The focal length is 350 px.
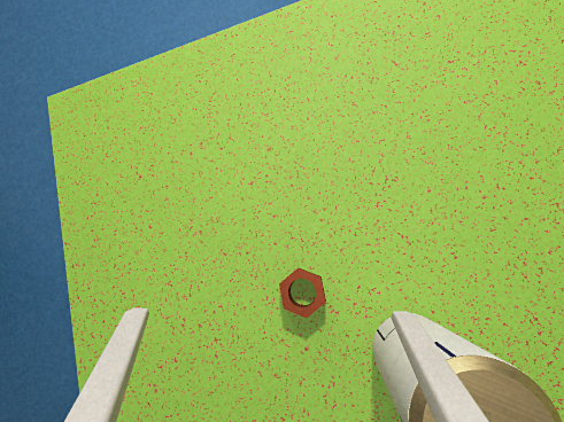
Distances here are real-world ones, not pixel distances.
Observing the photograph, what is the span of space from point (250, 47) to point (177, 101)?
88 millimetres

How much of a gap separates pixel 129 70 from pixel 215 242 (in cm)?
20.3

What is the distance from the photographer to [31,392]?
3.630 ft

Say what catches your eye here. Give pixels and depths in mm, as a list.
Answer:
- can [489,388]: 139 mm
- nut [302,307]: 266 mm

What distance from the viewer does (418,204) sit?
0.282m

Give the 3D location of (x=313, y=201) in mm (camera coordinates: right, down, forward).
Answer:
(25, -9, 294)

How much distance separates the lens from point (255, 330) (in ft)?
0.933

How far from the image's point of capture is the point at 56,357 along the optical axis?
1113 millimetres

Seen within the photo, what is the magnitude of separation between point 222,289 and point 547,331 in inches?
9.27

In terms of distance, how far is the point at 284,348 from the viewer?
11.01 inches

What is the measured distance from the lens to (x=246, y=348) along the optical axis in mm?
283

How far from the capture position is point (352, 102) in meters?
0.302

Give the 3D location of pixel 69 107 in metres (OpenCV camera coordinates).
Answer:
(-0.223, -0.109, 0.343)

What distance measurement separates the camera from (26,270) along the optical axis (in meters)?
1.176
